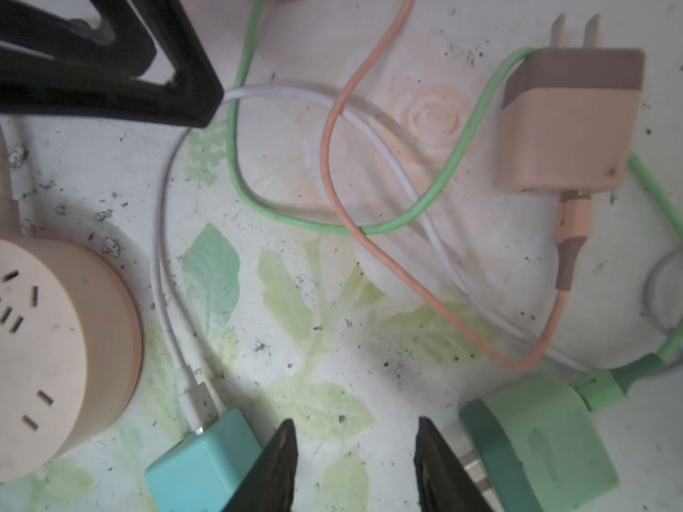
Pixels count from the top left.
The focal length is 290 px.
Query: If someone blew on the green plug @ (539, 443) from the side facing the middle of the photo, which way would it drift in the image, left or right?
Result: Right.
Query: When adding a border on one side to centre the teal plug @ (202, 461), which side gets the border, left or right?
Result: Left.
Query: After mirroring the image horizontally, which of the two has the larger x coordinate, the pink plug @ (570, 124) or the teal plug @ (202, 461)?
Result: The teal plug.
